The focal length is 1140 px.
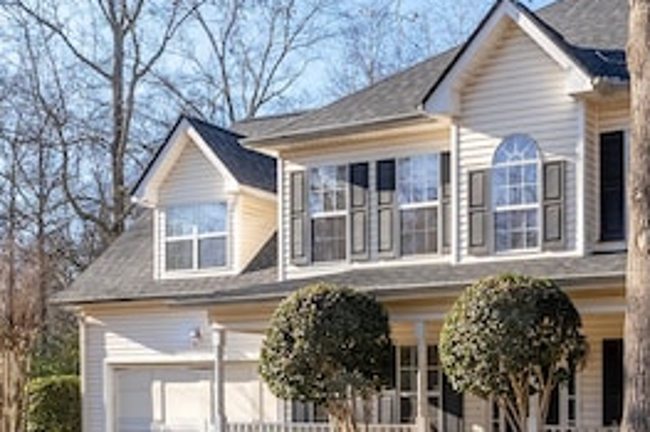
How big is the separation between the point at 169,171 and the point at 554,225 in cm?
828

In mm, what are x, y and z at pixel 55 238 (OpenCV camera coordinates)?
(-7525, 616, 33364)

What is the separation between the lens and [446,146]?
1647cm

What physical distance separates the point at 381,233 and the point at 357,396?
2.87m

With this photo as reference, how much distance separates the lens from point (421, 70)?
18.2 m

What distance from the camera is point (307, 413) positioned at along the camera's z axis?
710 inches

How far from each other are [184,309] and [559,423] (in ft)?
24.3

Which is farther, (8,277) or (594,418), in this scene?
(8,277)

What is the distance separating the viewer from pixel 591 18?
16401 mm

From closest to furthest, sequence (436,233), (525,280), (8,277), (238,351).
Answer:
(525,280)
(436,233)
(238,351)
(8,277)

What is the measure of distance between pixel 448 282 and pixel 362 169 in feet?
10.1

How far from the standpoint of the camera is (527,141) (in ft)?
50.1

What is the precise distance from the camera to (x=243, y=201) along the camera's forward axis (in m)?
20.0

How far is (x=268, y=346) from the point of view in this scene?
49.2 ft

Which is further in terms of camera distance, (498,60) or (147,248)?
(147,248)

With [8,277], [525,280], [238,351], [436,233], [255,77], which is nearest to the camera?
[525,280]

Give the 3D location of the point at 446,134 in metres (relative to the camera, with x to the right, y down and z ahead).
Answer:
(1.76, -1.18, 16.45)

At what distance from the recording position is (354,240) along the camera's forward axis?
56.9 feet

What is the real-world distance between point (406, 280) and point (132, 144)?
63.8 ft

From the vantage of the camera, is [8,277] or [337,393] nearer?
[337,393]

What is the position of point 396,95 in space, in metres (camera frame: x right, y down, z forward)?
(1.11, -1.86, 17.53)

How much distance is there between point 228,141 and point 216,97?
14089 millimetres

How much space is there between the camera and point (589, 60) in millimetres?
14791
